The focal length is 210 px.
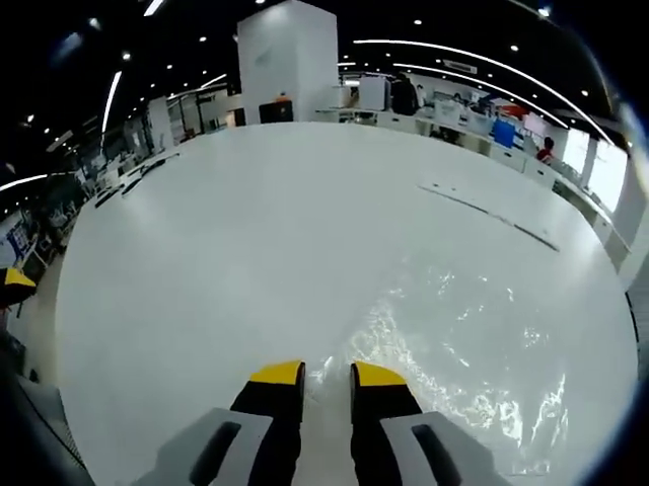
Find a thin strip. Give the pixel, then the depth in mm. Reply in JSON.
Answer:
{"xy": [488, 213], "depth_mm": 290}

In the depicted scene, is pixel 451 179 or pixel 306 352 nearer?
pixel 306 352

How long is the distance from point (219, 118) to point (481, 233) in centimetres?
644.8

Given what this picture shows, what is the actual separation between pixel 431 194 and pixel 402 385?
13.05 inches

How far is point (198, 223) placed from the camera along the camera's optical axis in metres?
0.27

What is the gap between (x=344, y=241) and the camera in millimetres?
229

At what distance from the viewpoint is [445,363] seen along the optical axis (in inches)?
5.00

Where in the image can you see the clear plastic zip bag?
(461, 355)

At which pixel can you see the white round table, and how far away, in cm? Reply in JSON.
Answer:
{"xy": [254, 223], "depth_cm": 26.0}

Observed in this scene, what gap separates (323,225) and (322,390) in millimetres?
182

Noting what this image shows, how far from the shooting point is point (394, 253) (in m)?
0.21

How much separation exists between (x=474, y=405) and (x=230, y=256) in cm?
26.1

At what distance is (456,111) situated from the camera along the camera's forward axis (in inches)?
55.84

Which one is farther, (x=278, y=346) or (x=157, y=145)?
(x=157, y=145)

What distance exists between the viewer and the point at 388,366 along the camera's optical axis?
131 mm

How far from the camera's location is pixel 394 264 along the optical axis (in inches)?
7.96

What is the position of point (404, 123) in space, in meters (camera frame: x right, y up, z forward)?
(0.793, 1.394, 1.716)

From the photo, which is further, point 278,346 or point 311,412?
point 278,346

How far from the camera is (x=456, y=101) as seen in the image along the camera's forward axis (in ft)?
11.45

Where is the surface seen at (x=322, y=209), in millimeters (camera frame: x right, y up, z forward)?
(-3, 70, 279)
